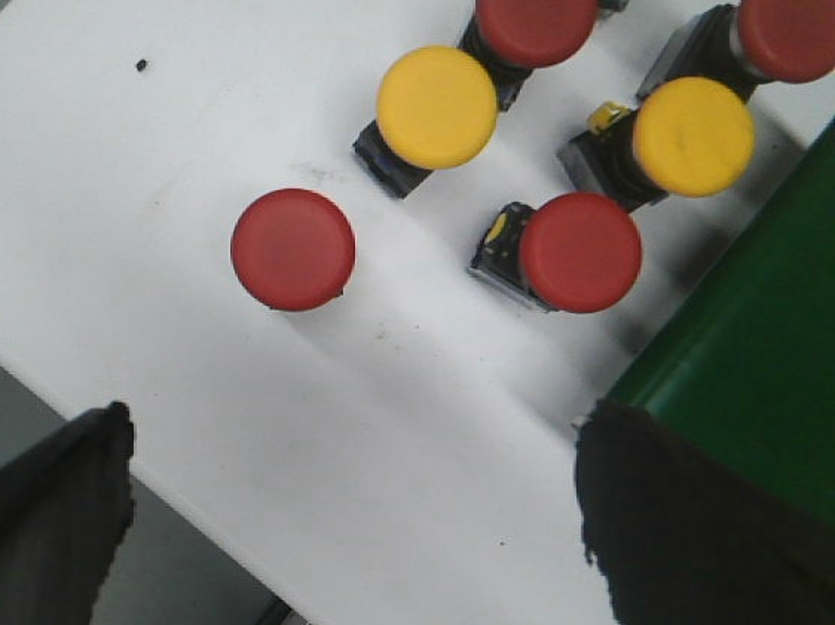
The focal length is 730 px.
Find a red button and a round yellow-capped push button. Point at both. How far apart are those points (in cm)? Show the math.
Red button: at (291, 245), depth: about 22.1 cm
Round yellow-capped push button: at (437, 106), depth: about 22.5 cm
Offset in the image plane: about 6.2 cm
Depth offset = 22.5 - 22.1 = 0.4 cm
Total distance = sqrt(offset in the image plane^2 + depth offset^2) = sqrt(6.2^2 + 0.4^2) = 6.2 cm
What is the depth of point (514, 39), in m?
0.227
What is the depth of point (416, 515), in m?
0.299
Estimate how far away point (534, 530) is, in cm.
30.2
